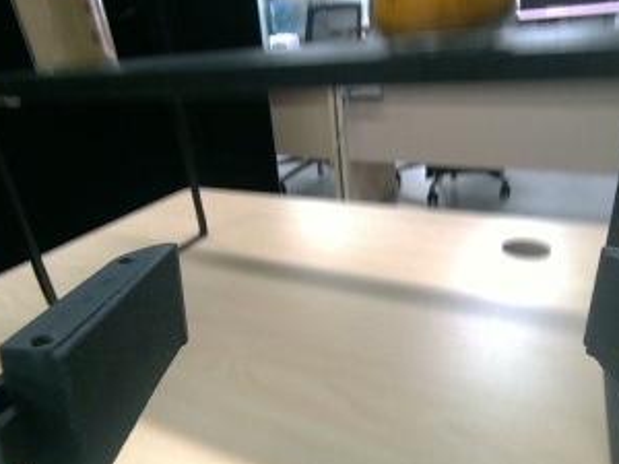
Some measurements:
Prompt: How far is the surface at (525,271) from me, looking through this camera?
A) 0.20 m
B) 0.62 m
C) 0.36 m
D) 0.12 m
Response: C

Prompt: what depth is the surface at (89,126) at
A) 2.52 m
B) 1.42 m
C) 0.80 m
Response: B

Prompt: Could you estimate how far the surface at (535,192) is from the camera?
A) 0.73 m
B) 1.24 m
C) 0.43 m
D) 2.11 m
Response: D

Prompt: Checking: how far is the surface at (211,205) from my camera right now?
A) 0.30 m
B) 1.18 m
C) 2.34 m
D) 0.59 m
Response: D

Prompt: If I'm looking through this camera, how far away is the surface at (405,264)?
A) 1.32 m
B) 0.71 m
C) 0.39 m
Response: C

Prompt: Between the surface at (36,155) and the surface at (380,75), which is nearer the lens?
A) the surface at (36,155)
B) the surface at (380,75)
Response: B

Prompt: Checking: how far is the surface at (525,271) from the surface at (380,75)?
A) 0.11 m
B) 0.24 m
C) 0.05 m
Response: B

